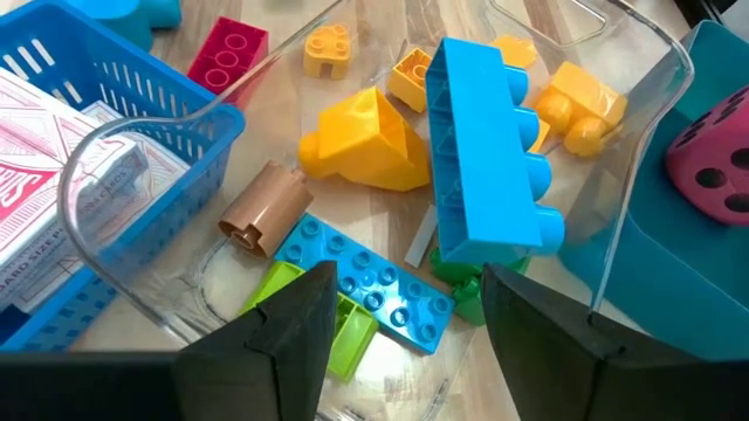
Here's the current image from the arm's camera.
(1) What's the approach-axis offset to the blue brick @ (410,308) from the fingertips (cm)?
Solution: Roughly 7.6cm.
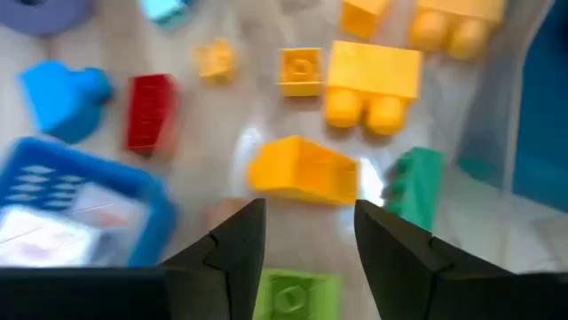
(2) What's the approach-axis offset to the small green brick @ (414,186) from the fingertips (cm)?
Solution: Roughly 6.9cm.
